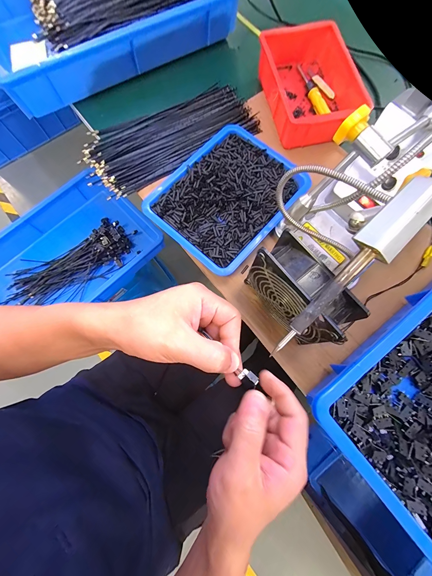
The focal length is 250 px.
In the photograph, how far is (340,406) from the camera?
0.285m

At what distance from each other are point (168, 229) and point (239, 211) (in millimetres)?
110

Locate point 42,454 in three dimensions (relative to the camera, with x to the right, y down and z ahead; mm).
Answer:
(-182, 175, 261)

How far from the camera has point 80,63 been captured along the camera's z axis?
416mm

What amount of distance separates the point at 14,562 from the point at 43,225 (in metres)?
0.684

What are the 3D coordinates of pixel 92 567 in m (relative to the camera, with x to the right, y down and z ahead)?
(-0.117, 0.265, 0.235)

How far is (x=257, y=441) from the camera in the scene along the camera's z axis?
0.196 m

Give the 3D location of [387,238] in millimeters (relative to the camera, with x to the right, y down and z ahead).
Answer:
(138, -39, 200)

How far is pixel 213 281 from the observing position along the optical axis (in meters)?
0.367

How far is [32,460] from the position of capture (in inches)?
9.66

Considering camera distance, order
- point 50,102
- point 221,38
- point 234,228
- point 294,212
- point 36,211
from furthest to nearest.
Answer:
point 36,211, point 221,38, point 50,102, point 234,228, point 294,212

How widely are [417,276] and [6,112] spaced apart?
1.677m

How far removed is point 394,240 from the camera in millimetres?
200

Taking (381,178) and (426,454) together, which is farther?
(426,454)

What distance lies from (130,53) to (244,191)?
1.111 feet

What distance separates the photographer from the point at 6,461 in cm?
22.4

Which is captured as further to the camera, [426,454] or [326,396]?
[426,454]

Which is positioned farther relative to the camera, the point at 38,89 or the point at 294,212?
the point at 38,89

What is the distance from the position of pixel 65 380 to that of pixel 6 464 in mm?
268

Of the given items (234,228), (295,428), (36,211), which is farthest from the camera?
(36,211)

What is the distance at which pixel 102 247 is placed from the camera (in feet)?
2.108

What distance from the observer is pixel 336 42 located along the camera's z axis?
0.432m

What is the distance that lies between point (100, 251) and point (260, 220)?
0.455 m
